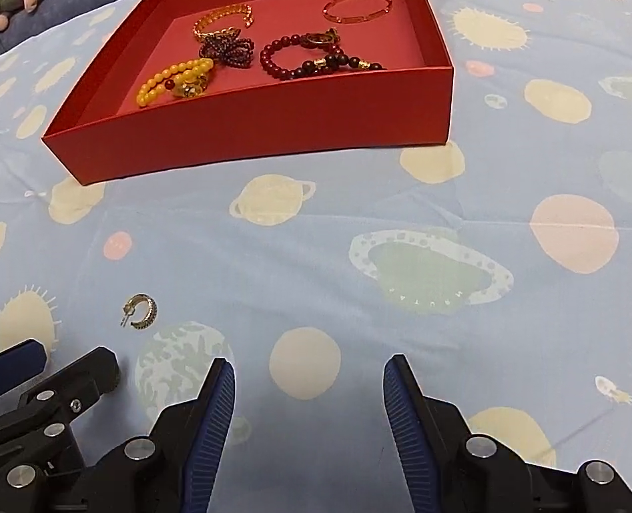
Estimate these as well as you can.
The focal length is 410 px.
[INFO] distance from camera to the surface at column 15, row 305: 8.3 in
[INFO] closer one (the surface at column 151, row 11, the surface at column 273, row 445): The surface at column 273, row 445
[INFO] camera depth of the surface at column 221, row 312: 7.2 in
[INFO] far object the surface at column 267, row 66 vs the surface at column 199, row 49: The surface at column 199, row 49
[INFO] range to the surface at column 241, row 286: 7.4 in
